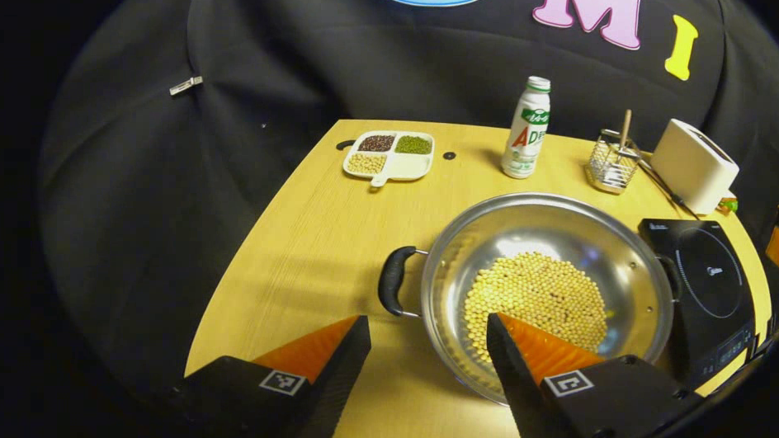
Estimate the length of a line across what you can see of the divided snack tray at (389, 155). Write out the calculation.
Real size ≈ 16.4 cm
Edges: (345, 158), (432, 158)
Size in pixels = 432 - 345 = 87 px
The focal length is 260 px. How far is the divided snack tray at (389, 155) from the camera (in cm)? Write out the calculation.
Distance = focal length * real size / size in pixels = 260 * 16.4 / 87 = 49.0 cm
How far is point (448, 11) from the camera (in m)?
0.484
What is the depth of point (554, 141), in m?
0.615
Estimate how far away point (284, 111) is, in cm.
62.9
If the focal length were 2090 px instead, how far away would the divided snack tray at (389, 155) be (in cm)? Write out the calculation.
Distance = focal length * real size / size in pixels = 2090 * 16.4 / 87 = 394.0 cm
